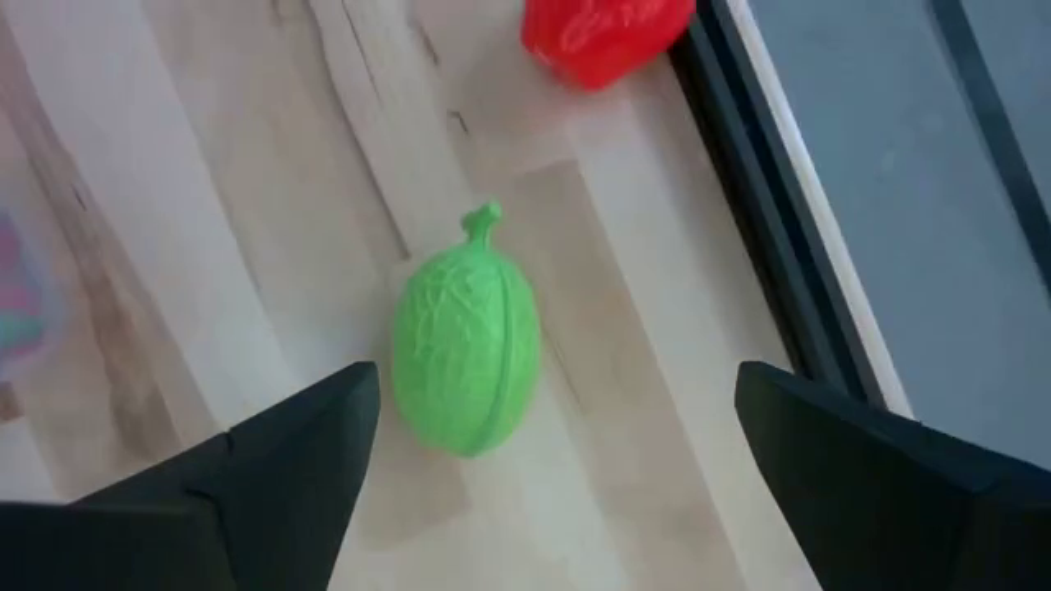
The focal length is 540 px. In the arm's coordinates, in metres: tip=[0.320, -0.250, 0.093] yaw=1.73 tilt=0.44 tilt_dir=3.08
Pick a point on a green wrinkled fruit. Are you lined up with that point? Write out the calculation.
Green wrinkled fruit: at (465, 366)
Spot straight below the gripper: (538, 366)
Error right in the picture ≈ -0.022 m
Error up in the picture ≈ 0.000 m
Picture right, in the arm's axes = (cos(yaw), sin(yaw)) = (cos(1.73), sin(1.73)) = (-0.159, 0.987)
Picture up, in the arm's axes = (-sin(yaw), cos(yaw)) = (-0.987, -0.159)
Move = error right × picture right + error up × picture up = -0.022 × (-0.159, 0.987) + 0.000 × (-0.987, -0.159) = (0.003, -0.022) m
Goal = tip + move = (0.320, -0.250) + (0.003, -0.022) = (0.323, -0.272) m
Distance to move = √(0.003² + (-0.022)²) = 0.022 m
Lined up (within 0.02 m)? 0.022 ≥ 0.02, so no
